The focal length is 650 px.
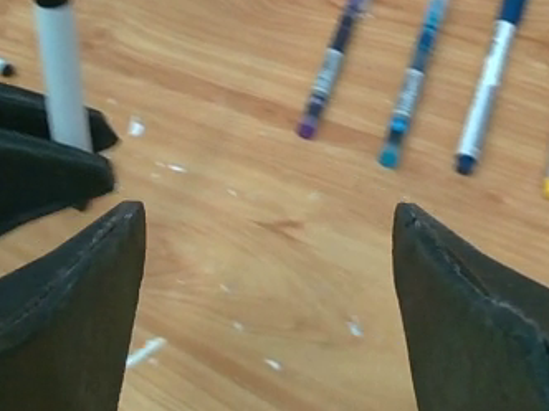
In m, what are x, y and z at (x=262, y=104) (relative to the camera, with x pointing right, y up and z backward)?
(-0.007, 0.061, -0.382)

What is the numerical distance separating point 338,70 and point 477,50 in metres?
0.08

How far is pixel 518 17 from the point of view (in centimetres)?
36.8

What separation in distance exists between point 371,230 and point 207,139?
0.11 metres

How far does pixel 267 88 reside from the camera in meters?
0.39

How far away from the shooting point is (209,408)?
31.8cm

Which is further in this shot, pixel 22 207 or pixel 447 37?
pixel 447 37

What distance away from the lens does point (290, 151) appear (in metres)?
0.37

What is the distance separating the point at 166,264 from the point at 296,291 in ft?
0.24

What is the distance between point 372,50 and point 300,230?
0.12 metres

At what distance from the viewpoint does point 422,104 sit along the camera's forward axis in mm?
364

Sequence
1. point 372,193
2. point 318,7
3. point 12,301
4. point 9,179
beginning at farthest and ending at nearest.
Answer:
point 318,7 → point 372,193 → point 9,179 → point 12,301

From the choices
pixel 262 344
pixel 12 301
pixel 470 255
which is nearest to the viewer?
pixel 12 301

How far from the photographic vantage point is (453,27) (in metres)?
0.38

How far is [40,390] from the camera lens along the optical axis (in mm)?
87

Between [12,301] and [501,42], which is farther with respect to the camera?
[501,42]

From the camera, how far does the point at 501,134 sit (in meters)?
0.35

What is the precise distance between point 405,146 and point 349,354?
0.382 ft

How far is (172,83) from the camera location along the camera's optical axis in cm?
40.1

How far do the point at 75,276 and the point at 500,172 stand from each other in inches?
11.15

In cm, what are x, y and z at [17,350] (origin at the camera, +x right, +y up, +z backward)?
(-3.0, -1.7, -7.8)

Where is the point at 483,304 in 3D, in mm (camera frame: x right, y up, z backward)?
(29, -14, -91)

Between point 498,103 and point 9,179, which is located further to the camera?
point 498,103
